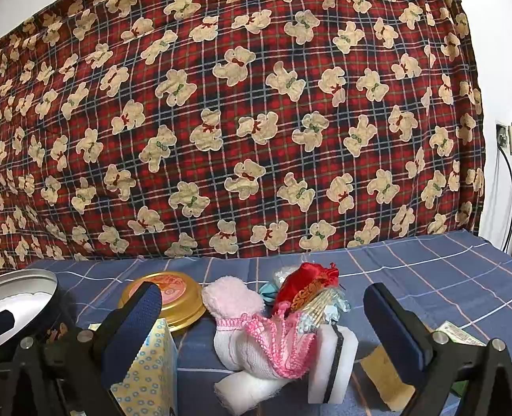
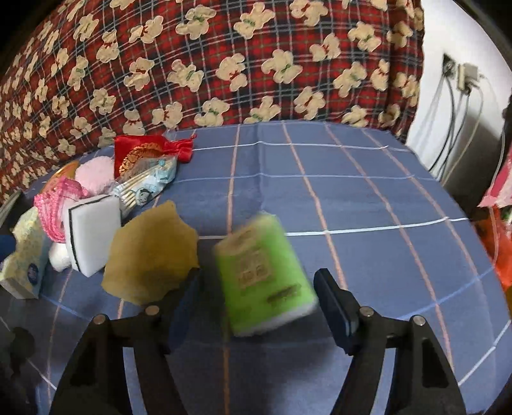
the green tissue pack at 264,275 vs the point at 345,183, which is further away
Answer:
the point at 345,183
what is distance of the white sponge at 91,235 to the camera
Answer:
approx. 12.1 cm
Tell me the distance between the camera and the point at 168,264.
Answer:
approx. 10.9 cm
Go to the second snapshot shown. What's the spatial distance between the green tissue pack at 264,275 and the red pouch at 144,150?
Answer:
approx. 20.0 cm
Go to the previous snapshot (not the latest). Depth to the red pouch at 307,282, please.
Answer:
approx. 25.5 cm
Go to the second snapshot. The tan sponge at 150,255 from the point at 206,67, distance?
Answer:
approx. 35.6 cm
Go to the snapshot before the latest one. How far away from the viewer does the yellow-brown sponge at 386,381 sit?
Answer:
approx. 13.5 cm
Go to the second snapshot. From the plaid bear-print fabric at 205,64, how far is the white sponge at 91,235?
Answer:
approx. 34.4 cm
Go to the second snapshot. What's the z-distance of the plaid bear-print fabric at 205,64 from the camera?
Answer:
approx. 27.3 cm
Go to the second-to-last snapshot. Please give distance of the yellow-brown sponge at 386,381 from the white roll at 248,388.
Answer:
approx. 11.2 cm
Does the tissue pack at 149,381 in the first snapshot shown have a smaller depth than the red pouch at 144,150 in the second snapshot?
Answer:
yes
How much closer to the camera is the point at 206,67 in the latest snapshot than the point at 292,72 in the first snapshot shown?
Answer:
11.3 cm
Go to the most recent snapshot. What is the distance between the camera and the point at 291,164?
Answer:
approx. 25.3 cm
